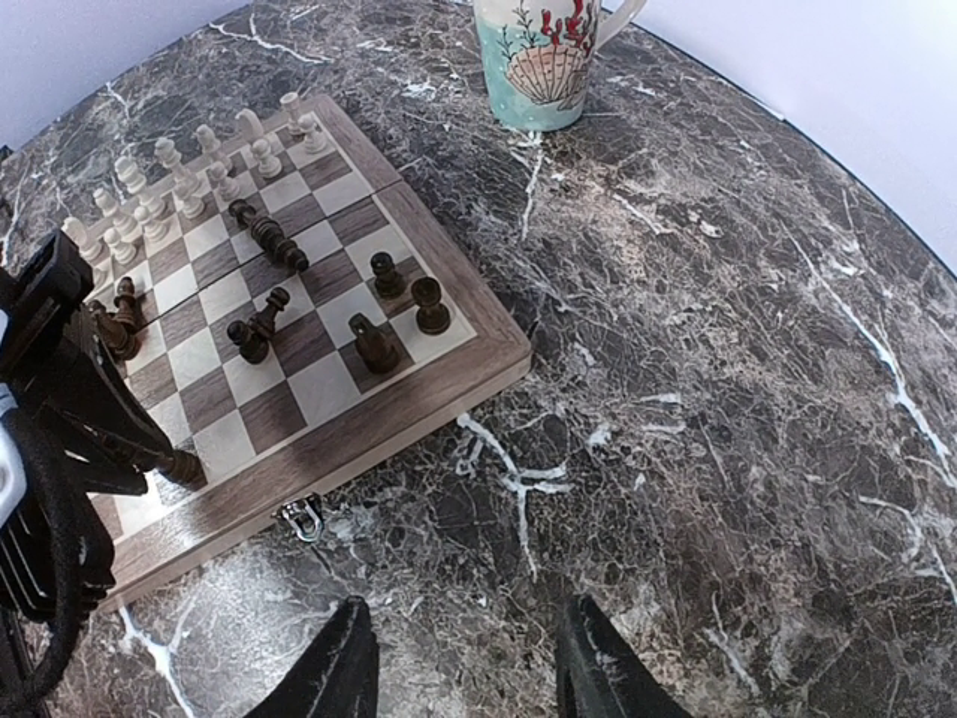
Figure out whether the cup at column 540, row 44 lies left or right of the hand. Right
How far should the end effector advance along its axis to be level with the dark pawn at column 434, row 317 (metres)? Around 0.170 metres
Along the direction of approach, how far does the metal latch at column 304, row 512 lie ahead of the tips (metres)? Around 0.121 metres
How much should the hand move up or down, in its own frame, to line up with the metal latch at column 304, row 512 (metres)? Down 0.084 metres
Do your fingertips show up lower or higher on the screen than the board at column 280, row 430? Lower
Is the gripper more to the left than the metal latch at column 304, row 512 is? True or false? False
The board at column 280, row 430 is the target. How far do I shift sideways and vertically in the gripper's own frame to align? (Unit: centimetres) Left 9.2 centimetres / down 4.8 centimetres
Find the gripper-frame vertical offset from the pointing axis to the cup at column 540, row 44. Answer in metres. Up 0.147 metres
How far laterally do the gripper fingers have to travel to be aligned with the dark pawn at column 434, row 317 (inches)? Left 0.6 inches
